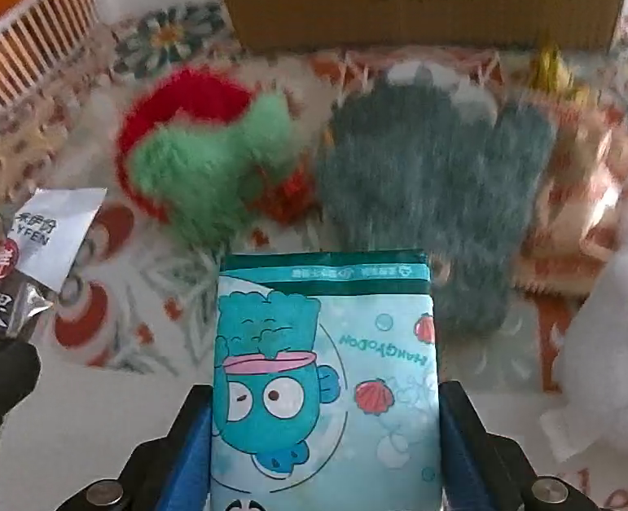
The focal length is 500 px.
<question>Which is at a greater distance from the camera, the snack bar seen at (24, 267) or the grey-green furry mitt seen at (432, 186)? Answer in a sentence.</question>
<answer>It would be the grey-green furry mitt.</answer>
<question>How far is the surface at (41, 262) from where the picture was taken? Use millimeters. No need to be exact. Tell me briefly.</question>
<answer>Maybe 138 millimetres.</answer>
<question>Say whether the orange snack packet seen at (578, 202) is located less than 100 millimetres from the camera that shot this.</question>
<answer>No.</answer>
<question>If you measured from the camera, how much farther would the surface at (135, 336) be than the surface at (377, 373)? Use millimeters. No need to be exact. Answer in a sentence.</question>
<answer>I'd say 111 millimetres.</answer>
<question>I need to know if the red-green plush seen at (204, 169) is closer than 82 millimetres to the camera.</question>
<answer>No.</answer>
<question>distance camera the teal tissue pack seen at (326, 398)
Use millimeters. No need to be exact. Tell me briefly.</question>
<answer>About 103 millimetres from the camera.</answer>
